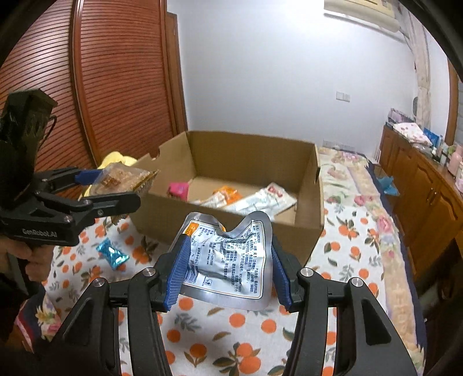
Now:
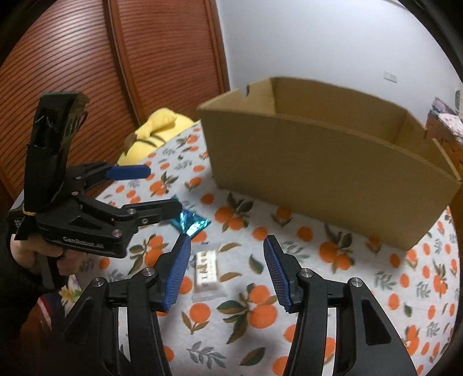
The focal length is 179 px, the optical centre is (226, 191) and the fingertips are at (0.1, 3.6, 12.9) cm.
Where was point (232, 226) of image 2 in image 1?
[141, 261]
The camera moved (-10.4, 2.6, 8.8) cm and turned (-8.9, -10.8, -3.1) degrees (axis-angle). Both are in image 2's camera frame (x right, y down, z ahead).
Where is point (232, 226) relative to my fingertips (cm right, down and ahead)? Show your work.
Match in image 1: (141, 261)
Lens distortion: too large to triangulate
Estimated depth ≈ 21.5 cm
Right of the camera = (x − centre x) × depth / focal length = (232 − 226) × 21.5 / 179 = 0.7 cm
Down from the camera = (y − centre y) × depth / focal length = (226 − 191) × 21.5 / 179 = 4.2 cm
Offset = (right, down, depth) − fingertips = (0.7, 4.2, 21.5) − (0.1, 3.6, 12.9) = (0.6, 0.6, 8.6) cm
Is that point where the fingertips would close? no
